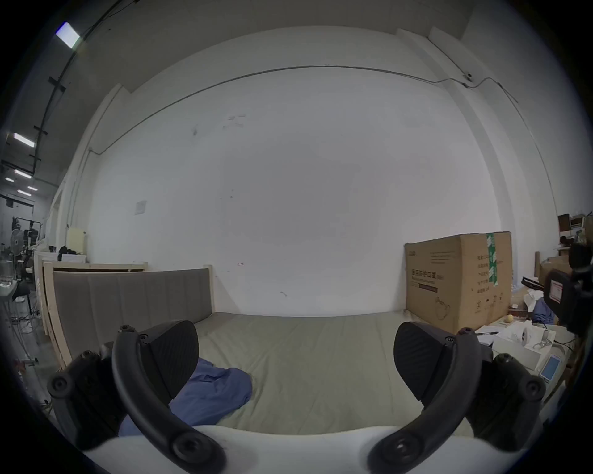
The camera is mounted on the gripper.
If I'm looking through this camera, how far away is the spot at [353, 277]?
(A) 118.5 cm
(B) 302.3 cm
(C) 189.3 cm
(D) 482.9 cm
A
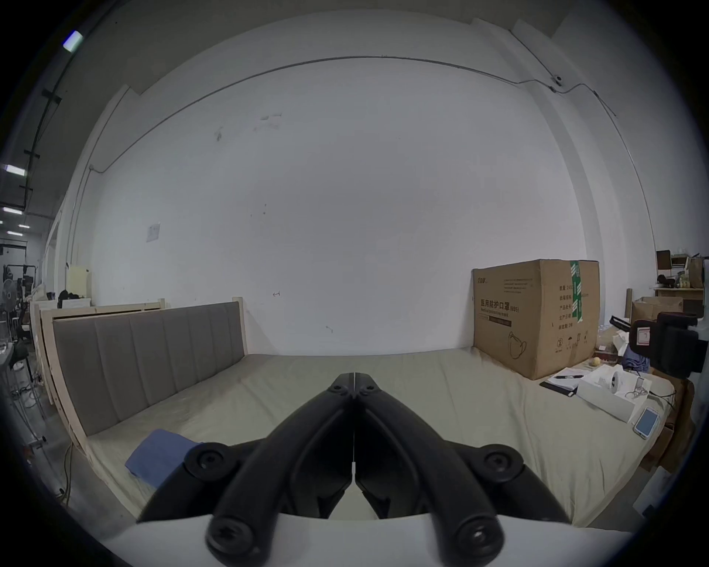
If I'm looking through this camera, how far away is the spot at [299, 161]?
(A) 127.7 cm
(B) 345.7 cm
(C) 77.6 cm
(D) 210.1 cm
A
